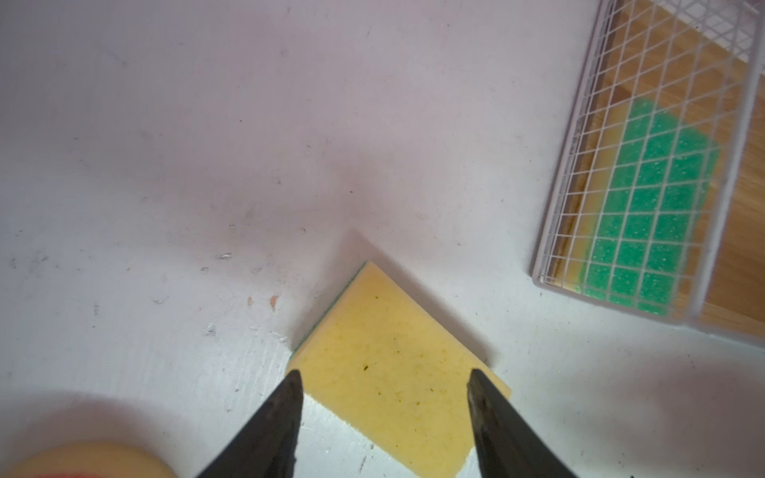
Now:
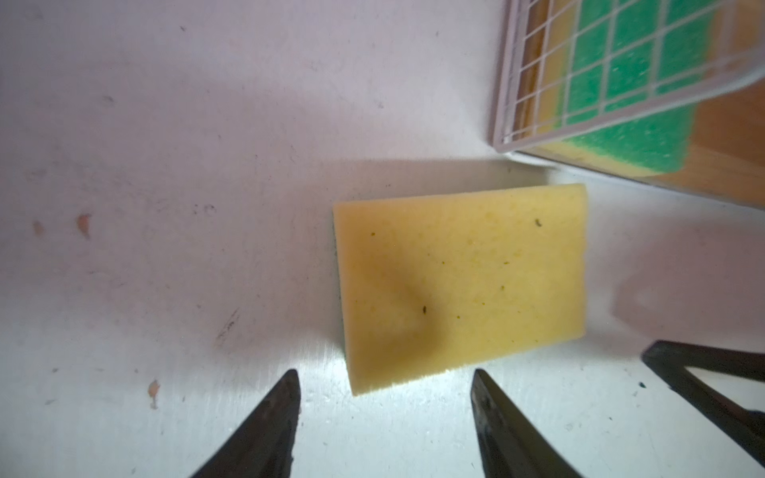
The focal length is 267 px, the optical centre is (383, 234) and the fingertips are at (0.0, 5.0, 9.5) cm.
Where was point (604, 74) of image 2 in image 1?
[610, 274]
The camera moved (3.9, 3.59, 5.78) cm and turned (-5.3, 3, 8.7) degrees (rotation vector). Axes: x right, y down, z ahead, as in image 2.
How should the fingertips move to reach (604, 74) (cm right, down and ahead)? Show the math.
Same point in image 1: (610, 274)
Lens distortion: small, but non-square pixels can throw off triangulation
Depth by eye ~ 8.3 cm
Right of the camera ~ 6.8 cm
Down from the camera ~ -4.7 cm
Offset = (right, down, depth) - fingertips = (6.8, -4.7, 8.3) - (0.0, 5.0, 9.5) = (6.8, -9.7, -1.2) cm
Would the fingertips close on that exact spot? no
